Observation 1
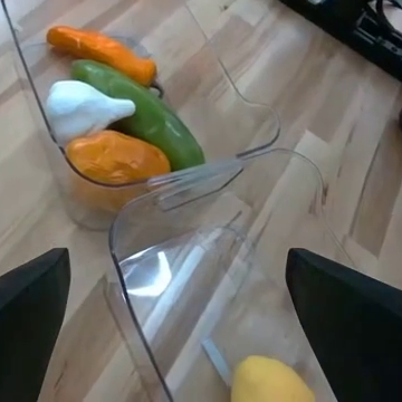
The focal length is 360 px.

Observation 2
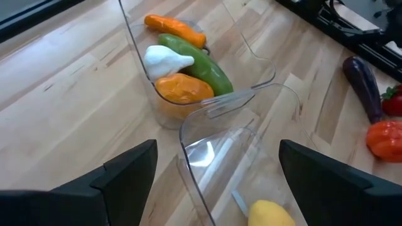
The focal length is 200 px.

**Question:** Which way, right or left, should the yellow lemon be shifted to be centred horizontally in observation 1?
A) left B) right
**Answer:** A) left

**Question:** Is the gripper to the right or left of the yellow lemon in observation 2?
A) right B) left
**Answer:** B) left

